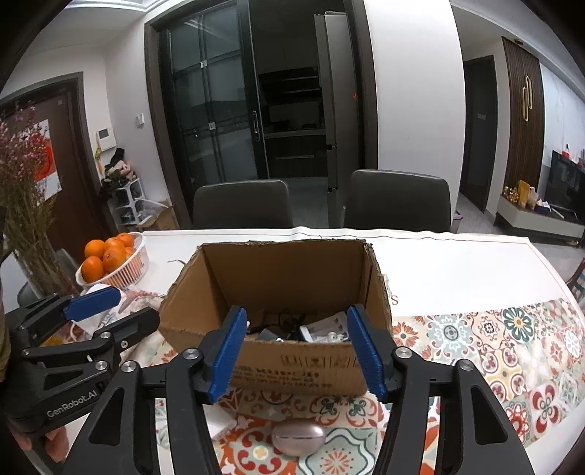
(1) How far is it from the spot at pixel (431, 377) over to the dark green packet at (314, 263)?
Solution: I don't see the dark green packet anywhere in the frame.
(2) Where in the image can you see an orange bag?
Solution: This photo doesn't show any orange bag.
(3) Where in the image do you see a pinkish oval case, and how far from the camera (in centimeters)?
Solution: (298, 436), 18.5 cm
